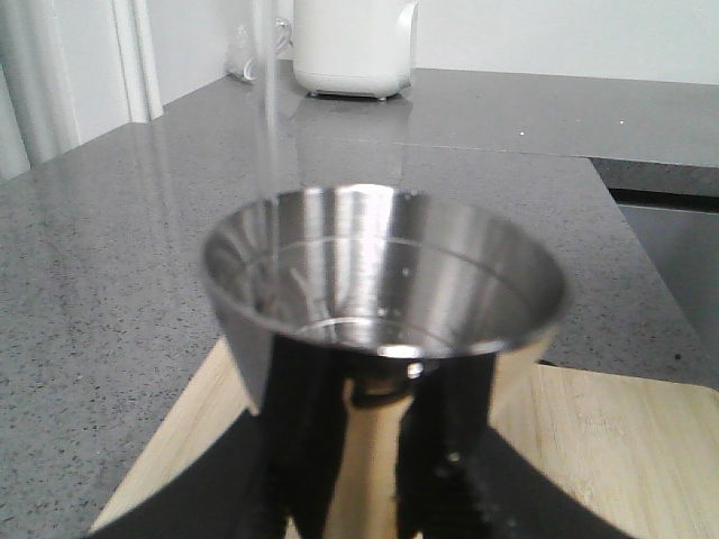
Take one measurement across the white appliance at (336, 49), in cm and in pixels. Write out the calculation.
Real size ≈ 20.1 cm
Edge pixels: (294, 49), (413, 49)
Size in the image = 413 - 294 = 119 px
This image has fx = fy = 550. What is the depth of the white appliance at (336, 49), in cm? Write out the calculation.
Distance from the camera = focal length · real size / size in the image = 550 · 20.1 / 119 = 92.9 cm
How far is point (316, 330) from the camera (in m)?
0.10
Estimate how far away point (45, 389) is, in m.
0.31
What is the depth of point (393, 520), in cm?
6.7
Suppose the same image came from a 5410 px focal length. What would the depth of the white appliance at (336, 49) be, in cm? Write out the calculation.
Distance from the camera = focal length · real size / size in the image = 5410 · 20.1 / 119 = 913.8 cm
